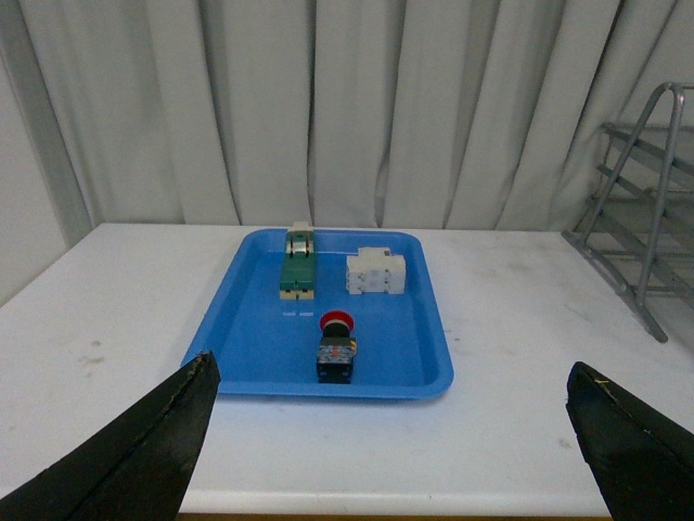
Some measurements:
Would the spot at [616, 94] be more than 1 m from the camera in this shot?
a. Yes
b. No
b
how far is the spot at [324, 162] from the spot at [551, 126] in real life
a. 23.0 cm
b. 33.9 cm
b
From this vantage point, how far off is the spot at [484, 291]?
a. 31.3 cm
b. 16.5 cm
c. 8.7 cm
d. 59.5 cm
d
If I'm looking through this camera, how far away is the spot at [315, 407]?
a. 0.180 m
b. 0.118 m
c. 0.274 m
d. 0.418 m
d
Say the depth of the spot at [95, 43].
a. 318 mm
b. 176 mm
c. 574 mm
c
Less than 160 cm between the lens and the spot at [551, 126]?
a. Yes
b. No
a
